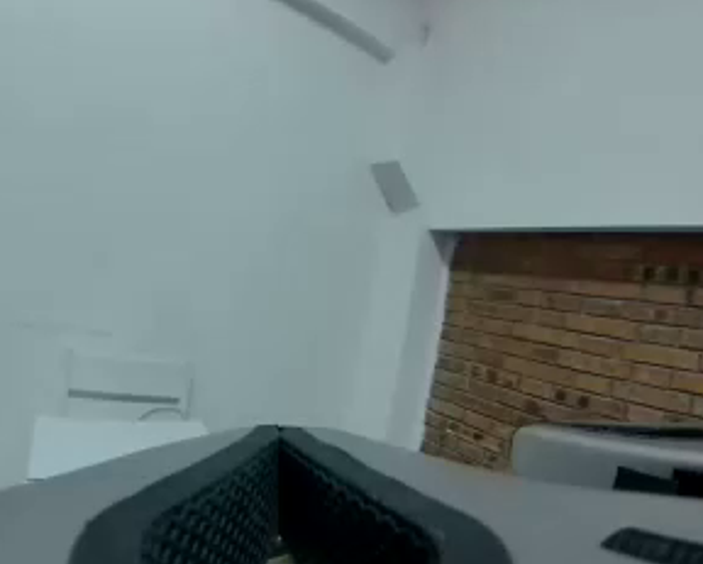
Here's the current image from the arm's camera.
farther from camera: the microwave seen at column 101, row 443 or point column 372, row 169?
Point column 372, row 169.

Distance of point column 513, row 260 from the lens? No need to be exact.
1353 mm.

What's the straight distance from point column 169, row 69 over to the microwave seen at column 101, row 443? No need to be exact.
1015 mm.

